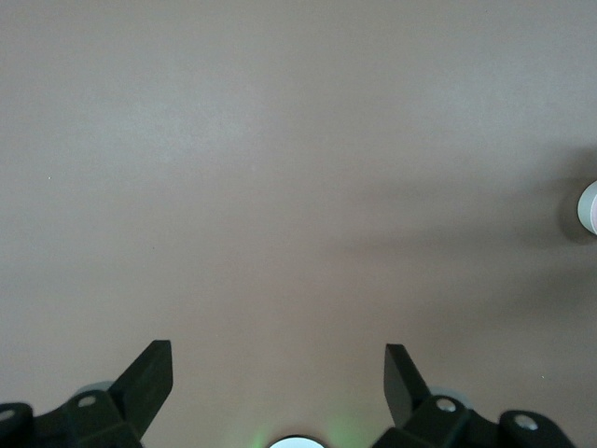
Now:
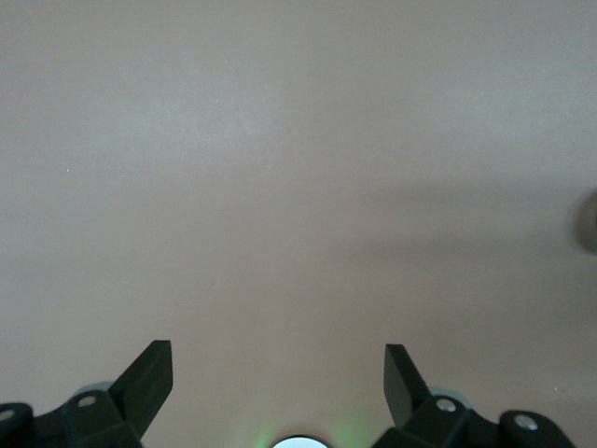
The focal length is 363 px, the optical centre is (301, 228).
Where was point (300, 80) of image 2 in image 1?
[282, 81]
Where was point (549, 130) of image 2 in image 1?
[528, 123]
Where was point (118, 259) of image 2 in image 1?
[105, 267]
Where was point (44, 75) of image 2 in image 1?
[20, 81]
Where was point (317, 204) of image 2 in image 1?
[303, 204]
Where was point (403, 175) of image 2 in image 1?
[387, 173]
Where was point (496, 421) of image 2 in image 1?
on the gripper
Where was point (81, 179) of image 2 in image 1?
[63, 187]
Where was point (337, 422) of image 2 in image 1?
[331, 420]
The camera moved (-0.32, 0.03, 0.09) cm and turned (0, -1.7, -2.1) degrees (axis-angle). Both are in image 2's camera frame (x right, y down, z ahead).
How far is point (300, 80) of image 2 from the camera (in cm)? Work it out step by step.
Same point in image 1: (282, 81)
Lens distortion: small
Without the rotation = (282, 81) rotated by (0, 1.7, 2.1) degrees = (298, 81)
Shift in x = 298 - 300 = -2 px, too small to triangulate
Depth ≈ 58.0 cm
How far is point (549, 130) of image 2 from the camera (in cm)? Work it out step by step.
Same point in image 1: (528, 123)
Lens distortion: small
Without the rotation = (528, 123) rotated by (0, 1.7, 2.1) degrees = (547, 130)
Shift in x = 547 - 549 = -2 px, too small to triangulate
Depth ≈ 57.9 cm
